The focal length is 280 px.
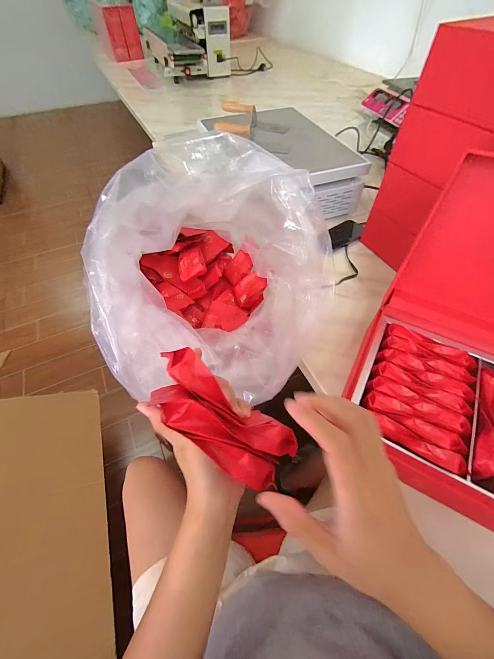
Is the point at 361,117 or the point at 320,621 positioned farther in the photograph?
the point at 361,117

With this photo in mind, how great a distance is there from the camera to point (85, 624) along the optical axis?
0.52 metres

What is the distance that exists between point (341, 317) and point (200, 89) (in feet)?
5.55

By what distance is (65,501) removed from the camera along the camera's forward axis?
59.6 cm

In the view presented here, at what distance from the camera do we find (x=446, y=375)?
416 mm

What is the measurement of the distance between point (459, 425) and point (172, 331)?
16.28 inches

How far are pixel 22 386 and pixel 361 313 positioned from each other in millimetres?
1479

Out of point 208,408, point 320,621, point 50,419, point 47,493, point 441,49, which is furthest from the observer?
point 50,419

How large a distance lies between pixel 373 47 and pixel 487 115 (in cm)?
177.3

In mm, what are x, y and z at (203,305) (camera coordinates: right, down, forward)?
(-93, -51, 593)

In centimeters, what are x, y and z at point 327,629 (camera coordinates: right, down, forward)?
(9.1, 33.7, 31.1)

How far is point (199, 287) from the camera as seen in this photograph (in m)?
0.60

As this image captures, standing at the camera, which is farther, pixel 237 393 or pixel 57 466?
pixel 57 466

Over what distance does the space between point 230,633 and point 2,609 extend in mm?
420

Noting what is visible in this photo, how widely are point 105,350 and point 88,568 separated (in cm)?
53.4

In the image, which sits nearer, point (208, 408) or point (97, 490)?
point (208, 408)

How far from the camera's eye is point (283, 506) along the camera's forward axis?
19.0 cm

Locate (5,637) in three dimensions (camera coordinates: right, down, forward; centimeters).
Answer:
(-39.4, 50.3, 45.1)

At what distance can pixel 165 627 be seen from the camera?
0.24m

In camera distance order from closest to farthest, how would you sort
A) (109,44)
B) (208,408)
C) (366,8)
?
(208,408) → (366,8) → (109,44)

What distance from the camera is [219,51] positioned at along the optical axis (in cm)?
145.2

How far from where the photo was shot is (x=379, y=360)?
17.00 inches

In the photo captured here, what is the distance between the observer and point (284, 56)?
1724 millimetres
